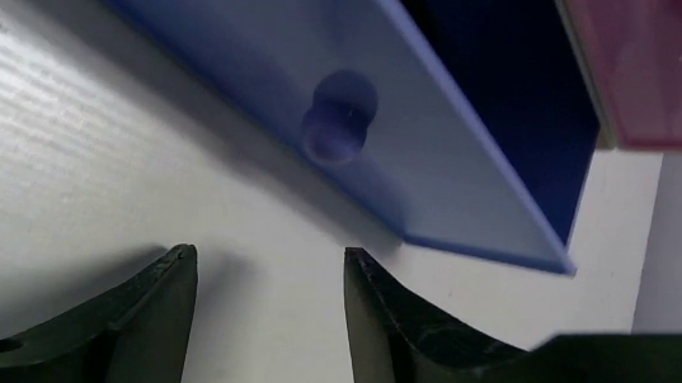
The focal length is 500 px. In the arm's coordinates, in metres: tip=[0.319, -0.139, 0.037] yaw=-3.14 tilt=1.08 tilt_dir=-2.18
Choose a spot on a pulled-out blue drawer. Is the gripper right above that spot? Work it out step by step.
Pulled-out blue drawer: pixel (206, 19)
Spot straight below the gripper: (213, 247)
Gap right in the picture ≈ -0.022 m
Gap up in the picture ≈ 0.066 m
Picture right, in the arm's axes = (cos(yaw), sin(yaw)) = (cos(-3.14), sin(-3.14)) = (-1.000, -0.002)
Picture up, in the arm's axes = (-sin(yaw), cos(yaw)) = (0.002, -1.000)
Move = gap right × picture right + gap up × picture up = -0.022 × (-1.000, -0.002) + 0.066 × (0.002, -1.000) = (0.022, -0.066) m
New position = tip + move = (0.319, -0.139) + (0.022, -0.066) = (0.341, -0.205) m
Length of the move = √(0.022² + (-0.066)²) = 0.070 m
Lined up (within 0.02 m)? 0.070 ≥ 0.02, so no
